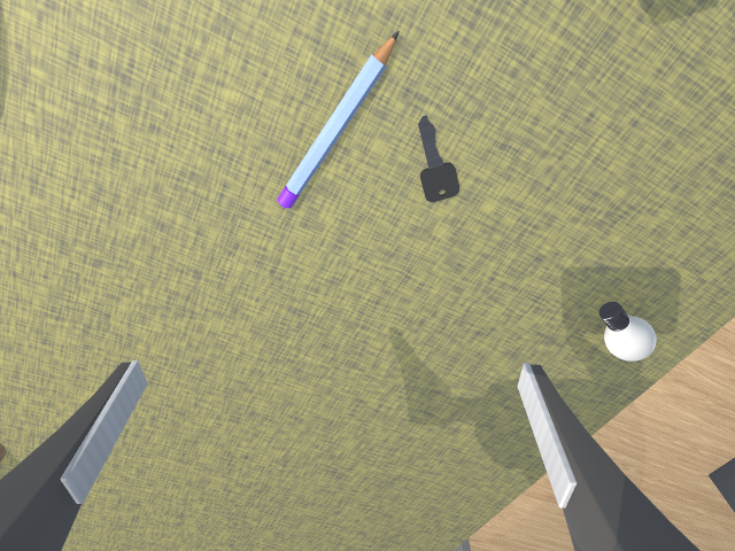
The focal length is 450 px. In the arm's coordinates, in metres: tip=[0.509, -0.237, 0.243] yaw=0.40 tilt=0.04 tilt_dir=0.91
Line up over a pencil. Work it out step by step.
Pencil: pixel (338, 123)
Going straight down, the gripper lands at: (344, 162)
Error right in the image ≈ -0.002 m
Error up in the image ≈ 0.023 m
Image right, in the arm's axes = (cos(yaw), sin(yaw)) = (cos(0.40), sin(0.40)) = (0.921, 0.389)
Image up, in the arm's axes = (-sin(yaw), cos(yaw)) = (-0.389, 0.921)
Move = error right × image right + error up × image up = -0.002 × (0.921, 0.389) + 0.023 × (-0.389, 0.921) = (-0.011, 0.020) m
New position = tip + move = (0.509, -0.237) + (-0.011, 0.020) = (0.498, -0.217) m
Distance to move = √((-0.011)² + 0.020²) = 0.023 m
Lined up before the move (within 0.02 m)? 0.023 ≥ 0.02, so no
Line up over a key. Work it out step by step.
Key: pixel (436, 168)
Going straight down, the gripper lands at: (344, 162)
Error right in the image ≈ 0.050 m
Error up in the image ≈ -0.003 m
Image right, in the arm's axes = (cos(yaw), sin(yaw)) = (cos(0.40), sin(0.40)) = (0.921, 0.389)
Image up, in the arm's axes = (-sin(yaw), cos(yaw)) = (-0.389, 0.921)
Move = error right × image right + error up × image up = 0.050 × (0.921, 0.389) + (-0.003) × (-0.389, 0.921) = (0.047, 0.017) m
New position = tip + move = (0.509, -0.237) + (0.047, 0.017) = (0.556, -0.220) m
Distance to move = √(0.047² + 0.017²) = 0.050 m
Lined up before the move (within 0.02 m)? 0.050 ≥ 0.02, so no
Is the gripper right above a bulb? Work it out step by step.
Bulb: pixel (626, 333)
Going straight down, the gripper lands at: (344, 162)
Error right in the image ≈ 0.174 m
Error up in the image ≈ -0.104 m
Image right, in the arm's axes = (cos(yaw), sin(yaw)) = (cos(0.40), sin(0.40)) = (0.921, 0.389)
Image up, in the arm's axes = (-sin(yaw), cos(yaw)) = (-0.389, 0.921)
Move = error right × image right + error up × image up = 0.174 × (0.921, 0.389) + (-0.104) × (-0.389, 0.921) = (0.201, -0.028) m
New position = tip + move = (0.509, -0.237) + (0.201, -0.028) = (0.710, -0.265) m
Distance to move = √(0.201² + (-0.028)²) = 0.203 m
Lined up (within 0.02 m)? 0.203 ≥ 0.02, so no
